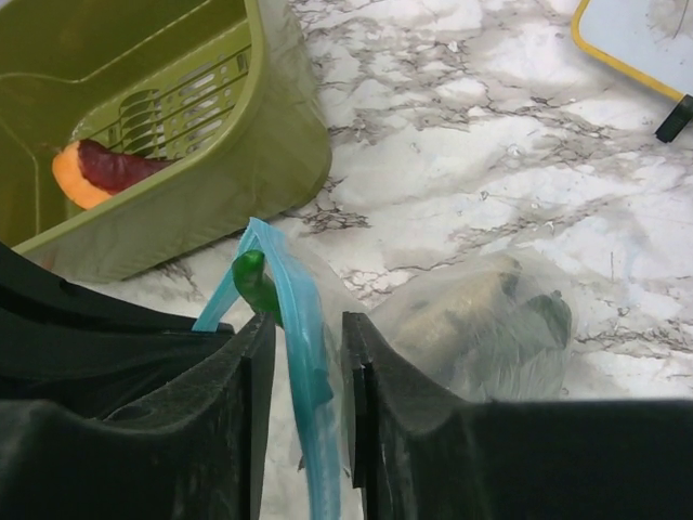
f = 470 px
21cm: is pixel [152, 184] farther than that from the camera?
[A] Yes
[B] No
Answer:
[A]
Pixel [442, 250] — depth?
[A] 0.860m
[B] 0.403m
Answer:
[B]
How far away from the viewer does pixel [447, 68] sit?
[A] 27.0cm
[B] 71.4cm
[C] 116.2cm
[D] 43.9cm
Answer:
[D]
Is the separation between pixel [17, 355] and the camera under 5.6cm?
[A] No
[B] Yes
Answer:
[A]
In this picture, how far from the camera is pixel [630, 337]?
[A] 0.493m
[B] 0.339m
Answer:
[B]
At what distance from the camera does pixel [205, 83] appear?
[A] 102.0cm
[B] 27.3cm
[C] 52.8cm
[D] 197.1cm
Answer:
[C]
